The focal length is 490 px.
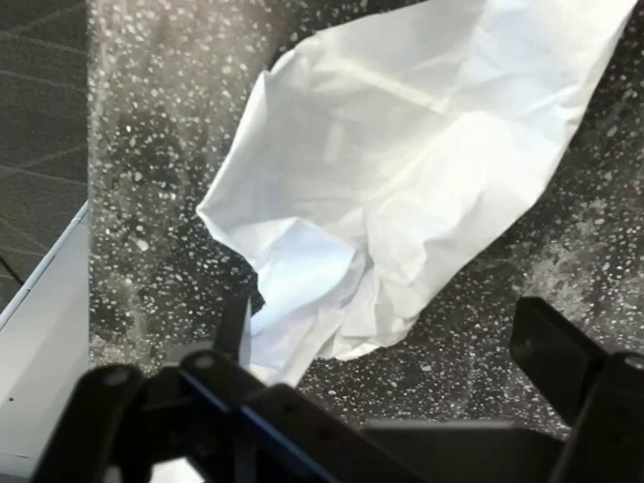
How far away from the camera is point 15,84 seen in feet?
3.278

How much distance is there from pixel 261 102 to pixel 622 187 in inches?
5.69

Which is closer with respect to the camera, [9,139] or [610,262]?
[610,262]

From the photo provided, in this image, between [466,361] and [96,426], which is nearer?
[96,426]

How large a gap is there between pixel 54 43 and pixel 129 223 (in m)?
0.960

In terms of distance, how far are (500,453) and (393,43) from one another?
12.0 centimetres

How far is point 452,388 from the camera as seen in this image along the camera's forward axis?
0.269 m

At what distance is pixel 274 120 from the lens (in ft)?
0.537

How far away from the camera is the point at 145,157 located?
18.8 centimetres

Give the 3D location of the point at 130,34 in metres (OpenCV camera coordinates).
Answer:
(-0.065, -0.070, 0.163)

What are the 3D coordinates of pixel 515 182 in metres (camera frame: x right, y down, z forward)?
(0.060, -0.018, 0.158)

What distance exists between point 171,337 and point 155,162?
3.81 inches

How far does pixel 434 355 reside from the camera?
0.254 m

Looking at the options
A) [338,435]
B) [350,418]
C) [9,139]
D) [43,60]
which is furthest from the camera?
[9,139]

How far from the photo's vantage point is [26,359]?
657mm

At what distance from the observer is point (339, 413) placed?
0.924 feet

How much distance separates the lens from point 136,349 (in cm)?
24.8
